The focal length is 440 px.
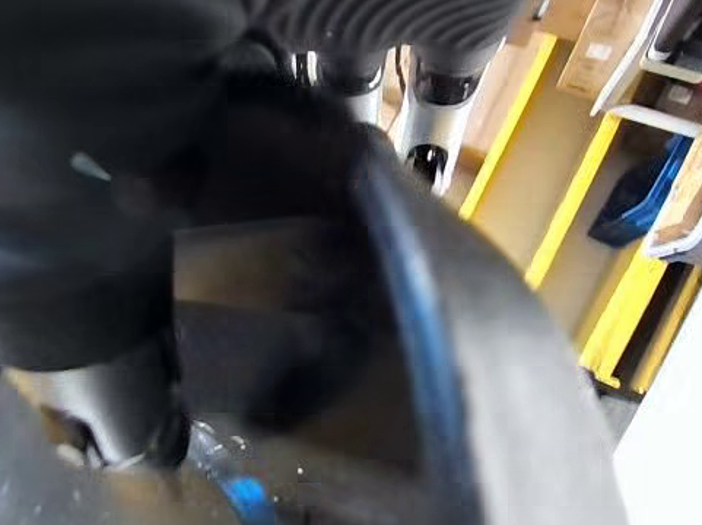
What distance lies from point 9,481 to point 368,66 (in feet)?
0.431

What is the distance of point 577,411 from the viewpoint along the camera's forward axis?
0.050 m

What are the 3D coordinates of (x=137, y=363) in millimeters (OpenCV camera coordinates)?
(-32, 15, 63)

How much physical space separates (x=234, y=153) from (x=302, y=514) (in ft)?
0.179

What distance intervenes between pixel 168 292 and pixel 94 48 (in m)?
0.036

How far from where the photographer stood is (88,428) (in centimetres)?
6.2

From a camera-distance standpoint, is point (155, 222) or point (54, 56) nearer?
point (54, 56)

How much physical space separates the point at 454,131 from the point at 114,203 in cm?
10.3

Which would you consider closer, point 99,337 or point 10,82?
point 10,82

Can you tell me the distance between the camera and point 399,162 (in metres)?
0.063

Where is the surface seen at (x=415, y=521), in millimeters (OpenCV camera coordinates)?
(7, 30, 51)

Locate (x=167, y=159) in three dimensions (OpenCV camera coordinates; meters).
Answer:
(-0.022, -0.012, 0.050)

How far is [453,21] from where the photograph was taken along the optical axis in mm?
70

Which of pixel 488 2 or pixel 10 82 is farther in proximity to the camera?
pixel 488 2

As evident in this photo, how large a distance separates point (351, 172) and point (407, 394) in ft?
0.099

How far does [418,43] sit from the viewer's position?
2.97 inches

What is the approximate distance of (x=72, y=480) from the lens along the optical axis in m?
0.074

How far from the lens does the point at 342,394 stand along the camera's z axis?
6.1 centimetres

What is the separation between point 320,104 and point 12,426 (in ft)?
0.277

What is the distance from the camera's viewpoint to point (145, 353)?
6.4 centimetres

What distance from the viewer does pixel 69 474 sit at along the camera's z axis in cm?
7.2
